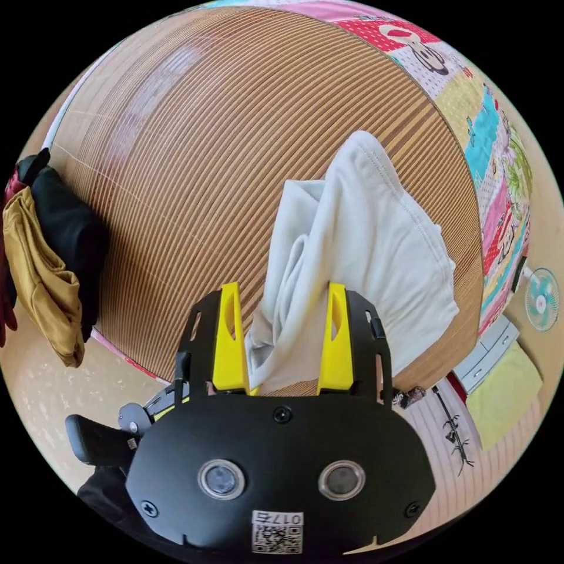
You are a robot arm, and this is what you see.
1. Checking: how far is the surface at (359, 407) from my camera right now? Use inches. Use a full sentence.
Measured from the camera, the surface at (359, 407) is 1.7 inches away.
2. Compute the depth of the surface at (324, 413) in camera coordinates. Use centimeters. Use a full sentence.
In camera coordinates, the surface at (324, 413) has a depth of 4.4 centimeters.
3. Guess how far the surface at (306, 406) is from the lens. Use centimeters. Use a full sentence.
Seen from the camera, the surface at (306, 406) lies at a depth of 4.6 centimeters.
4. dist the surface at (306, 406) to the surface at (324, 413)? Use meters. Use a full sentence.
Going straight from the surface at (306, 406) to the surface at (324, 413) covers 0.006 meters.
